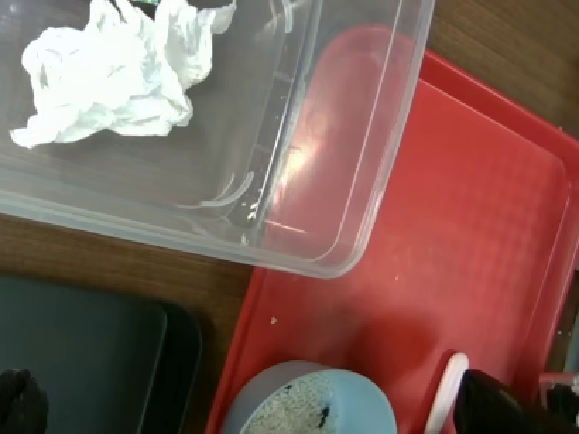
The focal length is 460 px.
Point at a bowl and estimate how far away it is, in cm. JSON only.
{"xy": [314, 429], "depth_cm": 32.0}
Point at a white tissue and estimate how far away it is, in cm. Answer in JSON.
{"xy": [116, 74], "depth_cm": 21.4}
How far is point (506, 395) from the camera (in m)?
0.079
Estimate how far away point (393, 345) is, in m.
0.350
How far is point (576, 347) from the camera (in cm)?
42.8
